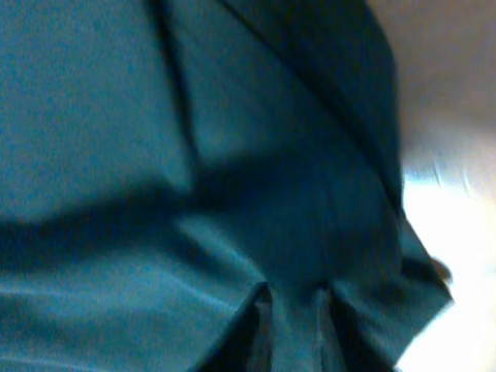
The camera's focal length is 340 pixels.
**Question:** If I wanted my jaws lined up with the navy garment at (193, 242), how far would I slide sideways? (Unit: mm) Roughly is fine.
**Answer:** 39 millimeters left

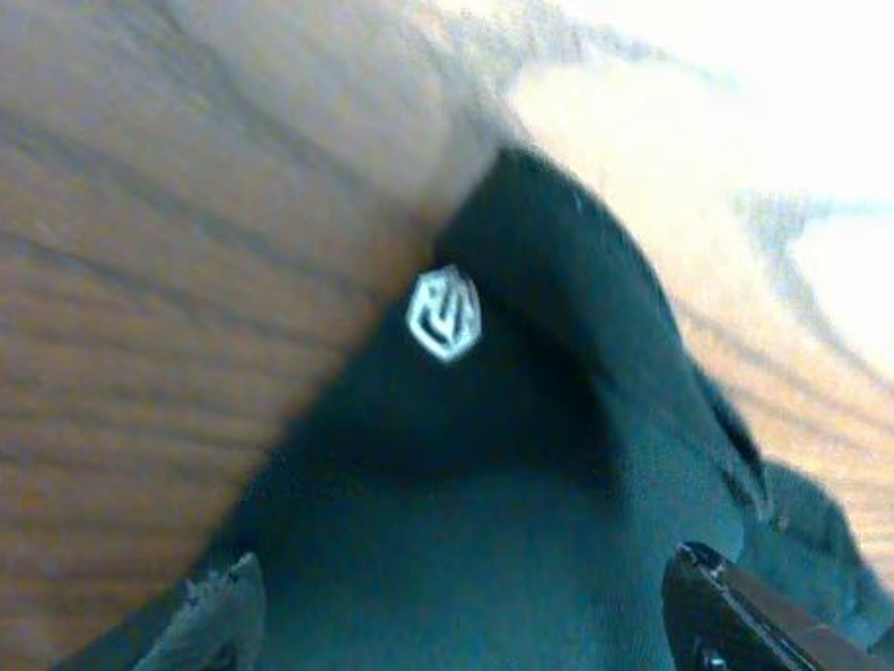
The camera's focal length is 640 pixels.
**Question:** If I wanted my jaws lined up with the small white label, how far would I slide sideways? (Unit: mm) Roughly is fine.
**Answer:** 3 millimeters left

